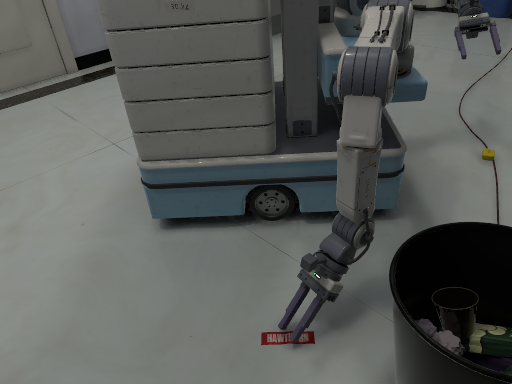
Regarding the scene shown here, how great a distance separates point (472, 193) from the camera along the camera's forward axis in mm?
1200

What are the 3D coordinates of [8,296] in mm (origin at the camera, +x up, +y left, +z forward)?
(-255, 605, 1005)

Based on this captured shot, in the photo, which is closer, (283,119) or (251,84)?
(251,84)

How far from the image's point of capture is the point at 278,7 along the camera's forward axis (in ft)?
8.68

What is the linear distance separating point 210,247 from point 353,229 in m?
0.45

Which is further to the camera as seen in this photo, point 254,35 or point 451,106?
point 451,106

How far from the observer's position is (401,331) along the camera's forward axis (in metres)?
0.56

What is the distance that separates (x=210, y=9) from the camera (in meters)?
0.84

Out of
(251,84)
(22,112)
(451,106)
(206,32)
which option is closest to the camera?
(206,32)

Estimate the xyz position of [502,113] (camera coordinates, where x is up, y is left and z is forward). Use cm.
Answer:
(30.6, -96.1, 160.4)

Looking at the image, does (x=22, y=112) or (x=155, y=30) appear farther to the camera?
(x=22, y=112)

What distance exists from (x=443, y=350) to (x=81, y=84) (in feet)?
7.55

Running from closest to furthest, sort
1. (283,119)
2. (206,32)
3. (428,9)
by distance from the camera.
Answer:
(206,32) → (283,119) → (428,9)

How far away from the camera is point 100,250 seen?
1119 mm

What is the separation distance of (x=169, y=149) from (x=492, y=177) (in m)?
0.97

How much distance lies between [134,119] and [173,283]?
407 mm

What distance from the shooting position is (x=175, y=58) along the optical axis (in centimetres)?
90.2

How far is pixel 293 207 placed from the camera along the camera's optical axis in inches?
44.66

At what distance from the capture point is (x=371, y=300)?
911mm

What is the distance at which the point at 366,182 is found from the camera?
0.72m

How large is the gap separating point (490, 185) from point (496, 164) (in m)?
0.13

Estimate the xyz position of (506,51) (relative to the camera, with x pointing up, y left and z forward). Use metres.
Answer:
(0.749, -1.336, 2.194)

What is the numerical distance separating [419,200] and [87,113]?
151.7cm
